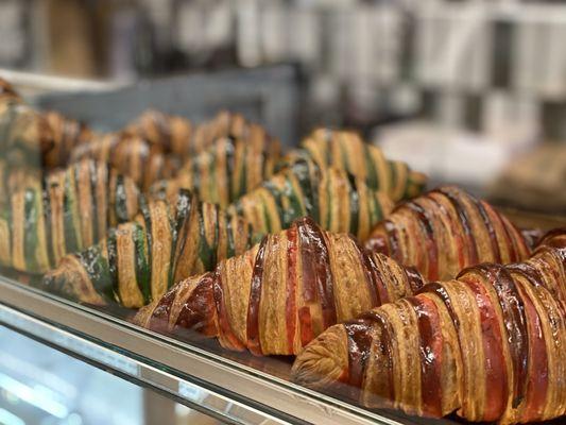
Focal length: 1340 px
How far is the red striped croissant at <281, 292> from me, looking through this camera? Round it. Depth: 71 cm.
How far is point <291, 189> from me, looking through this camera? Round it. Depth: 87 cm.
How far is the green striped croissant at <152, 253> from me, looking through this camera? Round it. Depth: 79 cm.
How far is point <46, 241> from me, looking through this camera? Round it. Depth: 85 cm.
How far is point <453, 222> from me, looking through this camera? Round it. Depth: 80 cm.
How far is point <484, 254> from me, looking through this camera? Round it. Depth: 79 cm.
